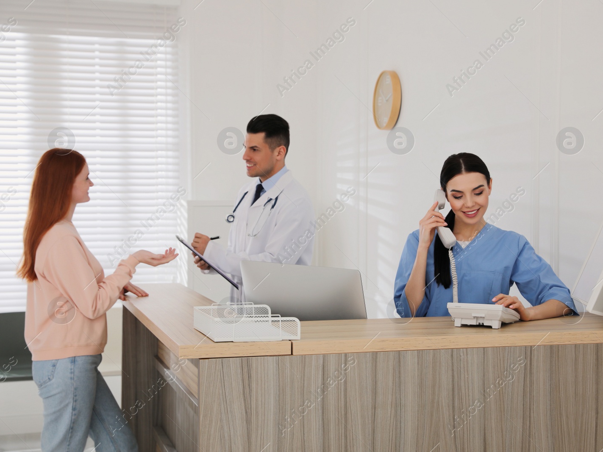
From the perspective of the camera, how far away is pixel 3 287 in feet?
15.0

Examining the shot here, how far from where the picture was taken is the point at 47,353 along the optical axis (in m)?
2.19

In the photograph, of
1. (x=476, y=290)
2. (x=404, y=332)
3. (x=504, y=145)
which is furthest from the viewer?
(x=504, y=145)

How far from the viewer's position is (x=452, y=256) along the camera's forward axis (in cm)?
199

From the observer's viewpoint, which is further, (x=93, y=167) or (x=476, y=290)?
(x=93, y=167)

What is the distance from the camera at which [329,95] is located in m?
4.73

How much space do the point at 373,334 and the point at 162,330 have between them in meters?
0.60

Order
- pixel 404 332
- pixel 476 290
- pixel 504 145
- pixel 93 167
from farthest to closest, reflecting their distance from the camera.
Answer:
pixel 93 167 → pixel 504 145 → pixel 476 290 → pixel 404 332

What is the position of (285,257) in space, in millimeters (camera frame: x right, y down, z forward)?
(-79, 156, 2855)

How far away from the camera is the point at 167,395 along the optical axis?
8.44ft

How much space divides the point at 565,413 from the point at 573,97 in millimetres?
1190

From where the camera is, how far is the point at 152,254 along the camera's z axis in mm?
2399

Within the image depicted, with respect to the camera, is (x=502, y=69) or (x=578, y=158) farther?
(x=502, y=69)

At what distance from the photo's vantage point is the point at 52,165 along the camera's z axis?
88.0 inches

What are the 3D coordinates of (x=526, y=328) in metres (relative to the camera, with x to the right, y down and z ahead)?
(0.66, 0.30, 1.66)

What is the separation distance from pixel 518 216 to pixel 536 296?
1.94 ft

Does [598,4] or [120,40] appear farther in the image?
[120,40]

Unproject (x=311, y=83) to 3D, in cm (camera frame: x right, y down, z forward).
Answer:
(9, -124, 501)

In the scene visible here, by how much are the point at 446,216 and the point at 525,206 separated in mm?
507

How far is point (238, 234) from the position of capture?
3.15 m

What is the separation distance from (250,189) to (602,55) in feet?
6.03

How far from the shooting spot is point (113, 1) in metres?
4.70

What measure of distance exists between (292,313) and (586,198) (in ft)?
3.89
